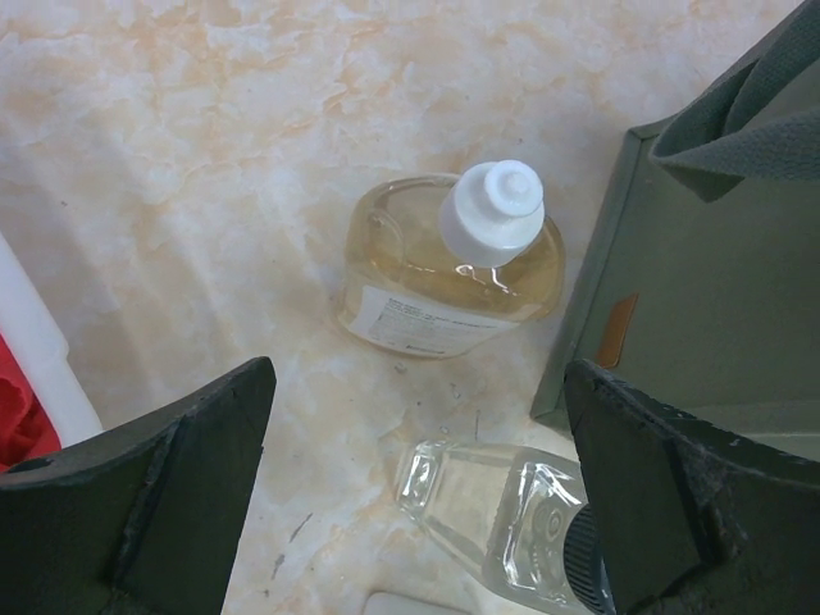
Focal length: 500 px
Looking at this frame, how far are the fingertips from the red cloth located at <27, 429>? Report lengths in centimeters. Round it. Answer: 16 centimetres
How much left-right adjustment before the fingers are lined up with the white cap located at <491, 217>? Report lengths in centimeters. Round it. Answer: Right by 2 centimetres
how far in front of the tool tip is the white cap located at <491, 217>, along the approach
Report lengths in centimeters. Round it. Answer: 4 centimetres
